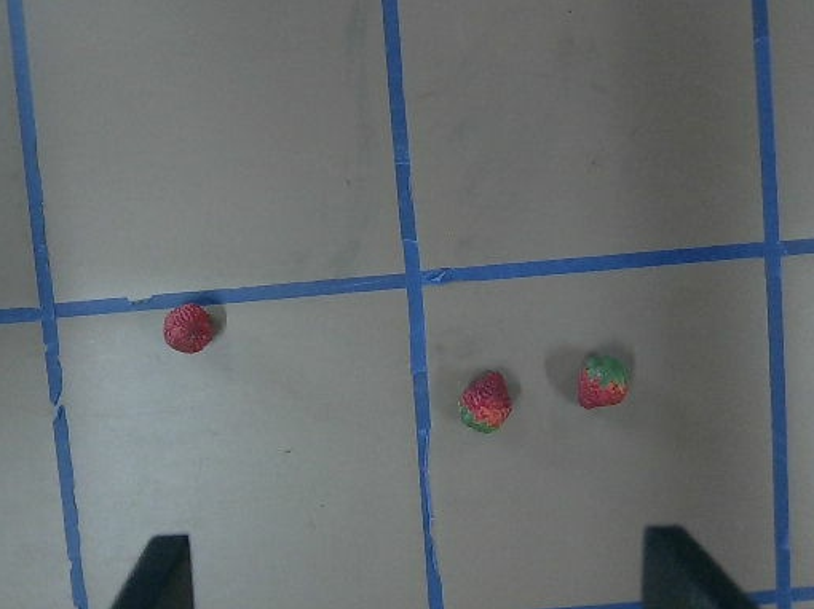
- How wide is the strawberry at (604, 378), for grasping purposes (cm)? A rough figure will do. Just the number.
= 3
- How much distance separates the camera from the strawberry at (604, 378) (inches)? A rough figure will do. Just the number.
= 18
